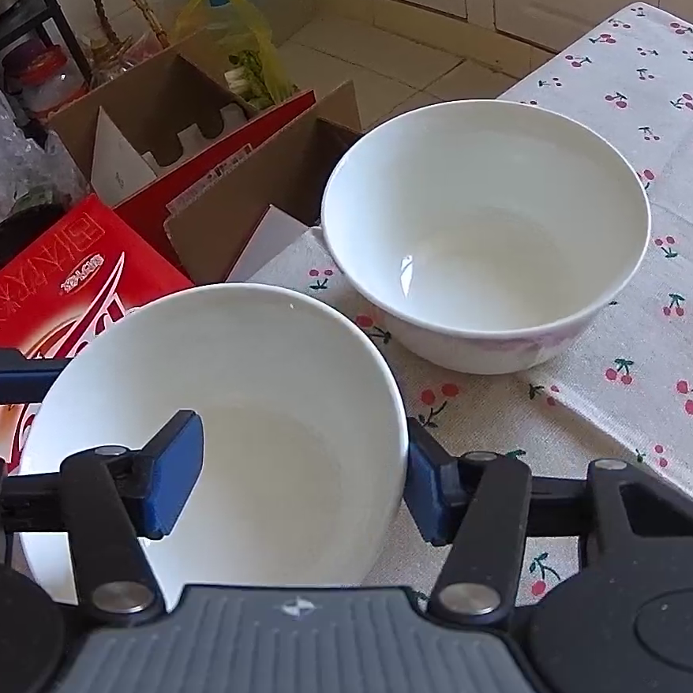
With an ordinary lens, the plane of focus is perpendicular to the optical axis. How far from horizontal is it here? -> About 32 deg.
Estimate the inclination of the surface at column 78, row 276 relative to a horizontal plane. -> About 4 deg.
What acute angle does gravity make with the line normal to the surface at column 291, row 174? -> About 86 deg.
